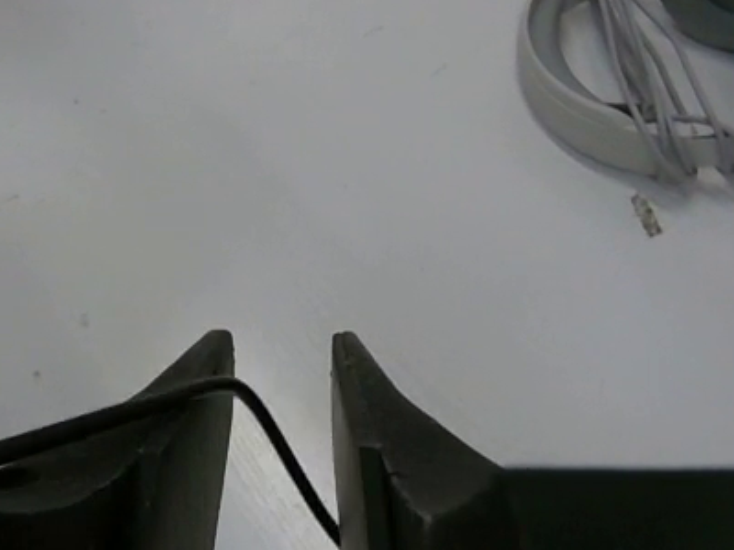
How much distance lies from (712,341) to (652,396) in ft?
0.158

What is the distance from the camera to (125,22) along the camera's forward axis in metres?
0.555

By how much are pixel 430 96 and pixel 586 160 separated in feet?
0.369

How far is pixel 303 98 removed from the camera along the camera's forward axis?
501 millimetres

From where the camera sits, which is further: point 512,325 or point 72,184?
point 72,184

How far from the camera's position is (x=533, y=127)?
0.479 meters

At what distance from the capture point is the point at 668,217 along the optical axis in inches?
17.20

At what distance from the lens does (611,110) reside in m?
0.423

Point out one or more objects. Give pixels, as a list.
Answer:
- thin black cable (255, 398)

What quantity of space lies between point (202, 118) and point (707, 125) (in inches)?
12.48

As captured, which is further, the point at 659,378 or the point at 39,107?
the point at 39,107

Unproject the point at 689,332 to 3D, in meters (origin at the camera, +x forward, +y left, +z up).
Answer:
(0.396, -0.170, -0.030)

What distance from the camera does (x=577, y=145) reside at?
0.459 meters

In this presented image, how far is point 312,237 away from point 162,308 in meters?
0.099

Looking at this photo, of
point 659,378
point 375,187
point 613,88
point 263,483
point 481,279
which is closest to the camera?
point 263,483

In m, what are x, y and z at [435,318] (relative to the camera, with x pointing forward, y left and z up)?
(0.405, -0.038, -0.024)

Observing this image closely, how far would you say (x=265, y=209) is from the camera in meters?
0.449

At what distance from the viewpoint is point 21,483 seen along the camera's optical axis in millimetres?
70
